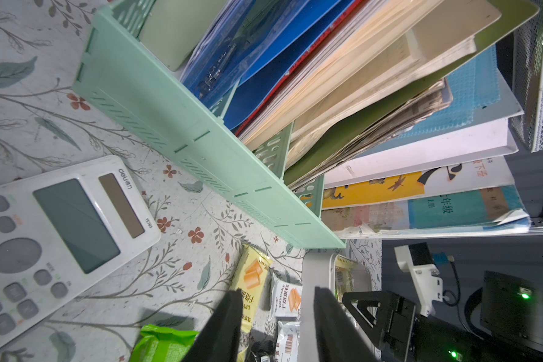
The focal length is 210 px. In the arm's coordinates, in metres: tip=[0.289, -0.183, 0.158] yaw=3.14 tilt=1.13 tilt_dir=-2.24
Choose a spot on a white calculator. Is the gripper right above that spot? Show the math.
White calculator: at (62, 228)
Going straight down, the gripper lands at: (145, 278)
Error right in the picture ≈ -0.061 m
Error up in the picture ≈ 0.034 m
Picture right, in the arm's axes = (cos(yaw), sin(yaw)) = (cos(3.14), sin(3.14)) = (-1.000, 0.002)
Picture up, in the arm's axes = (-sin(yaw), cos(yaw)) = (-0.002, -1.000)
Move = error right × picture right + error up × picture up = -0.061 × (-1.000, 0.002) + 0.034 × (-0.002, -1.000) = (0.061, -0.034) m
Target = tip + move = (0.289, -0.183) + (0.061, -0.034) = (0.350, -0.217) m
Distance to move = √(0.061² + (-0.034)²) = 0.070 m
Lined up (within 0.02 m)? 0.070 ≥ 0.02, so no
